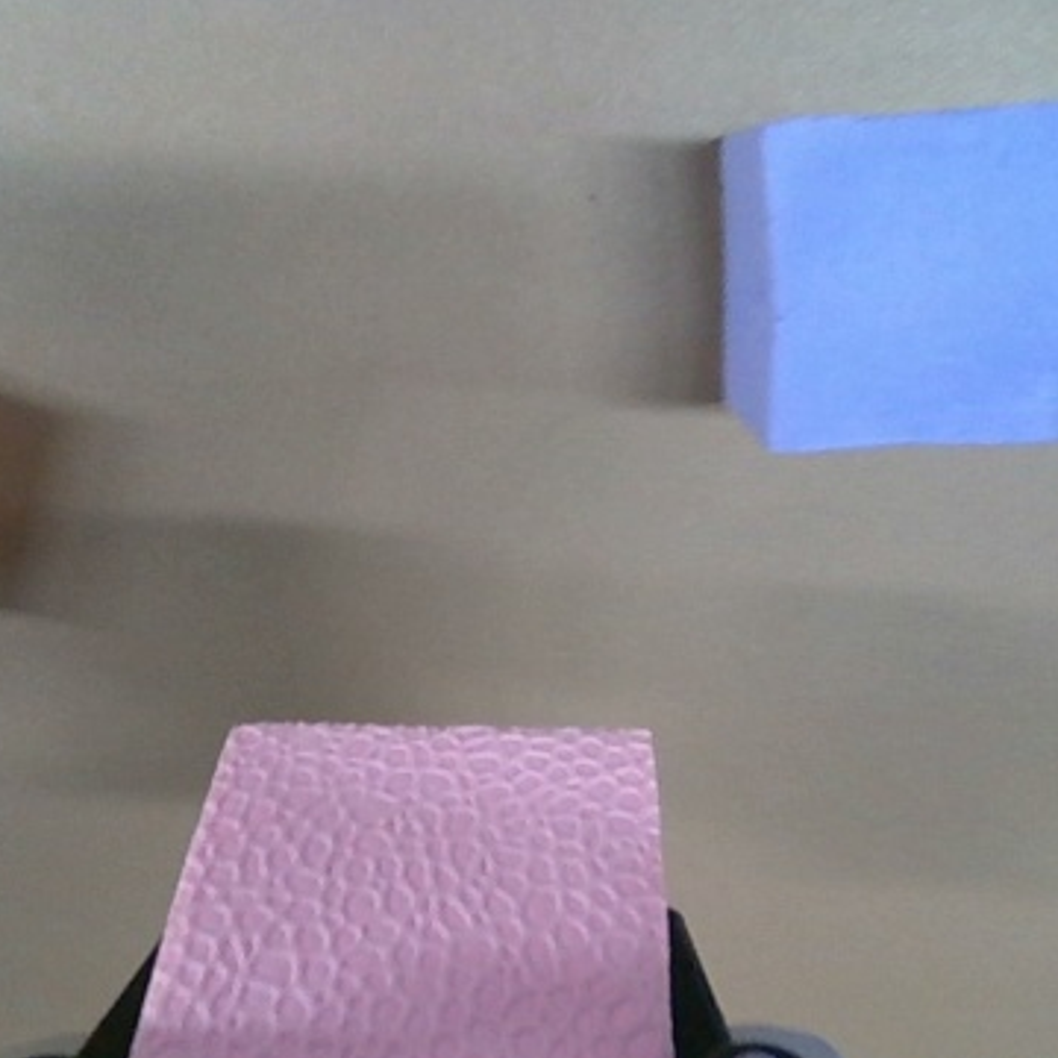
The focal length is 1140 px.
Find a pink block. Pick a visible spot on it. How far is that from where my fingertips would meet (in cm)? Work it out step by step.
Where the fingertips would meet: at (428, 956), depth ≈ 16.4 cm
Pink block: at (415, 933), depth ≈ 12.7 cm
Forward = object depth − fingertip depth = 12.7 − 16.4 = -3.7 cm
Right of the fingertips ≈ 0.1 cm
Down from the fingertips ≈ -1.6 cm
Total distance = √(forward² + right² + down²) = √((-3.7)² + 0.1² + (-1.6)²) = 4.0 cm
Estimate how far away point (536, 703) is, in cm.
30.2
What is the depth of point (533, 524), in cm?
28.7
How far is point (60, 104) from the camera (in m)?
0.263
